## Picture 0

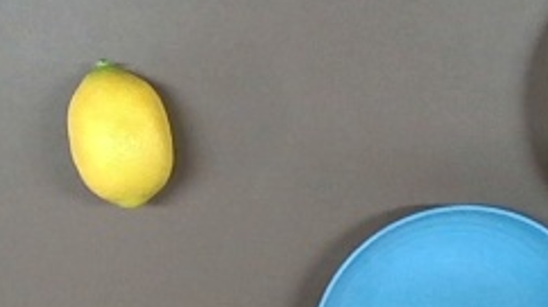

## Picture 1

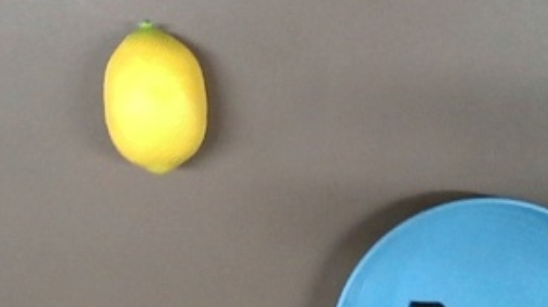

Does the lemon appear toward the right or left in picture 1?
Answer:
Left.
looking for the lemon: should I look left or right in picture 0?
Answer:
Left.
